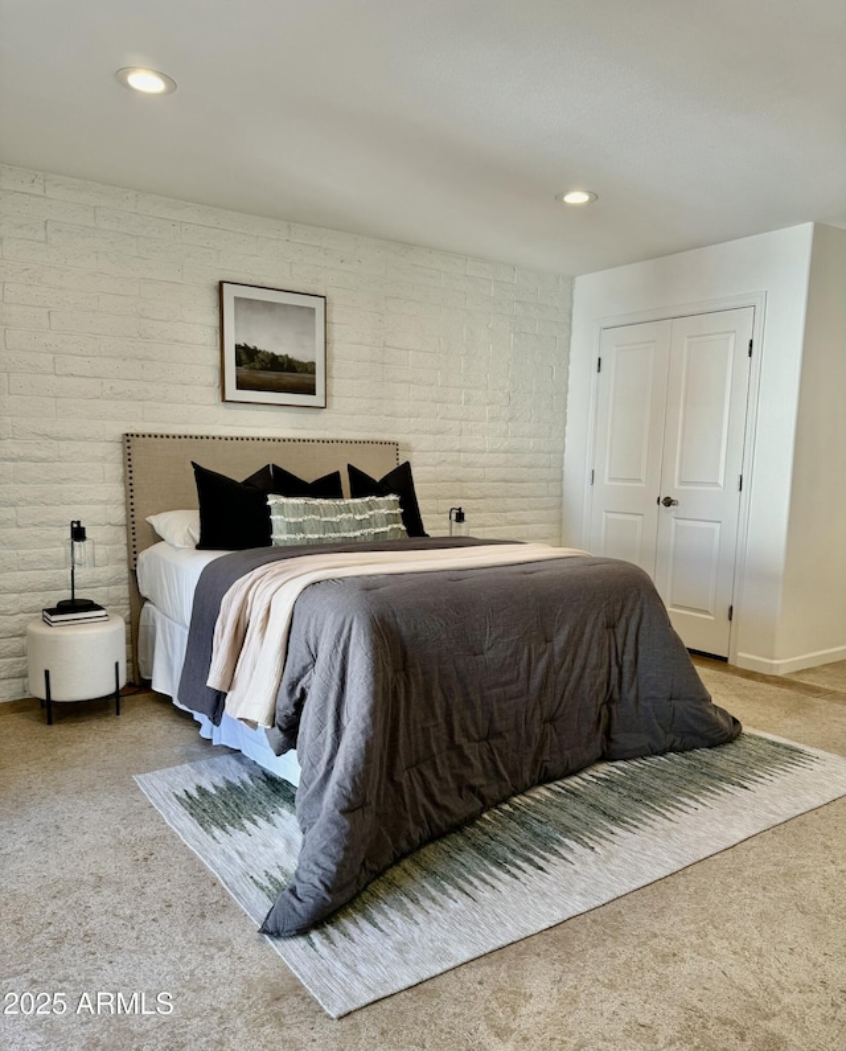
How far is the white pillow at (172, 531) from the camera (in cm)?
346.7
